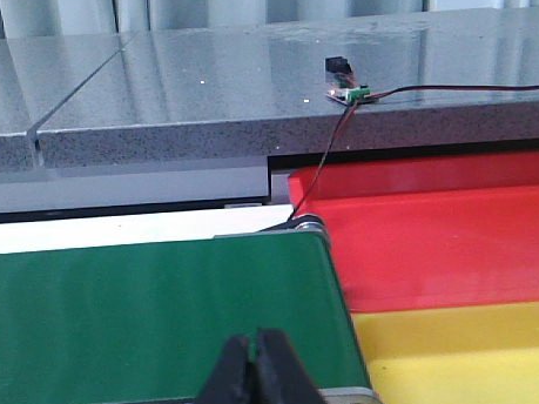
> To hide the part of the yellow tray at (504, 397), which half of the photo should you cover, the right or left?
right
> What sign is the yellow tray at (504, 397)'s horizontal offset from centre if leftward counts as positive, negative or positive?
negative
